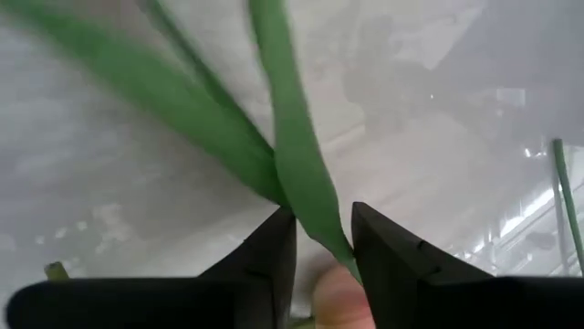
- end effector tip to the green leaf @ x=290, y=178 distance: 2.0 cm
